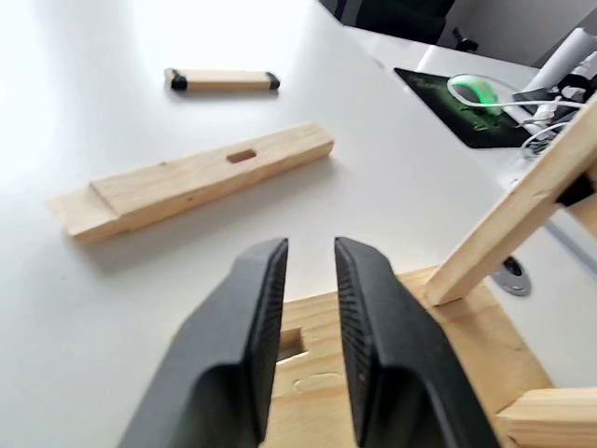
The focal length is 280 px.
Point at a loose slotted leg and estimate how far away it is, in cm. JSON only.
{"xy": [187, 178], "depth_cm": 21.2}
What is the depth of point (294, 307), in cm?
17.3
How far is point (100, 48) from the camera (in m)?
0.30
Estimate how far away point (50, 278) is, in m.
0.16
